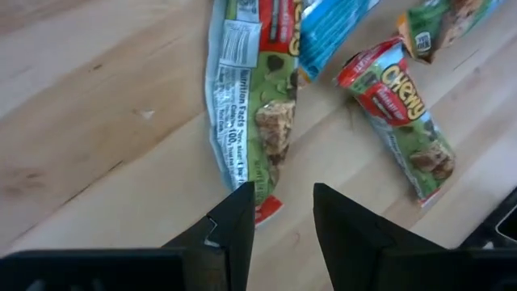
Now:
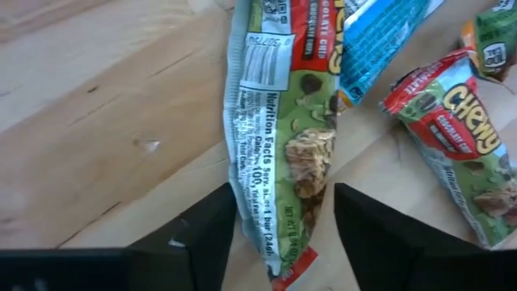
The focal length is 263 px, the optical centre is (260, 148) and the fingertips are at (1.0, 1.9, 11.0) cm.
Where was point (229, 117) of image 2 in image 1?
[210, 89]
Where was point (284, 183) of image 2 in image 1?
[254, 142]
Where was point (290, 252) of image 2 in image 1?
[257, 194]
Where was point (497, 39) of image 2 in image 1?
[424, 28]
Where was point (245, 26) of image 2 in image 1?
[223, 14]
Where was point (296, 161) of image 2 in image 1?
[264, 125]
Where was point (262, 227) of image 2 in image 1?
[236, 175]
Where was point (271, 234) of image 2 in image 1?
[243, 180]
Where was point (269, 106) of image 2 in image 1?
[242, 80]
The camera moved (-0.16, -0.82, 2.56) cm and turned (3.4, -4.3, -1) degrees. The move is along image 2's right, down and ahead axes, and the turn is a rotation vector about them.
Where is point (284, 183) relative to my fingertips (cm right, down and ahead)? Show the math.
Match in image 1: (254, 142)
Lens distortion: small
With the camera's turn undone = (254, 142) rotated by (-3.4, 4.3, 1) degrees = (274, 158)
Disparity in y = 158 - 183 = -25 px
Pixels from centre = 158 - 148 = 10 px
Depth = (focal length × move down - pixels from centre × move ahead) / disparity = (263 × (-0.82) - 10 × 2.56) / (-25) = (-215.66 - 25.6) / (-25) = -241.26 / (-25) = 9.7 cm
Right of the camera = (x - centre x) × depth / focal length = (284 - 260) × 9.7 / 263 = 0.9 cm
Down from the camera = (y - centre y) × depth / focal length = (183 - 148) × 9.7 / 263 = 1.3 cm
Offset = (right, down, depth) - fingertips = (0.9, 1.3, 9.7) - (1.0, 1.9, 11.0) = (-0.1, -0.6, -1.3) cm
If I closed now, would that point be between the fingertips? maybe
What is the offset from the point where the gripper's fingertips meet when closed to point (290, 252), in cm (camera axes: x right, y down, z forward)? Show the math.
Match in image 1: (257, 194)
Lens distortion: small
With the camera's turn undone = (257, 194) rotated by (-3.4, 4.3, 1) degrees = (276, 210)
Disparity in y = 210 - 252 = -42 px
Pixels from centre = 210 - 148 = 62 px
Depth = (focal length × move down - pixels from centre × move ahead) / disparity = (263 × (-0.82) - 62 × 2.56) / (-42) = (-215.66 - 158.72) / (-42) = -374.38 / (-42) = 8.9 cm
Right of the camera = (x - centre x) × depth / focal length = (290 - 260) × 8.9 / 263 = 1.0 cm
Down from the camera = (y - centre y) × depth / focal length = (252 - 148) × 8.9 / 263 = 3.5 cm
Offset = (right, down, depth) - fingertips = (1.0, 3.5, 8.9) - (1.0, 1.9, 11.0) = (0.0, 1.6, -2.1) cm
If I closed now, would that point be between the fingertips? yes
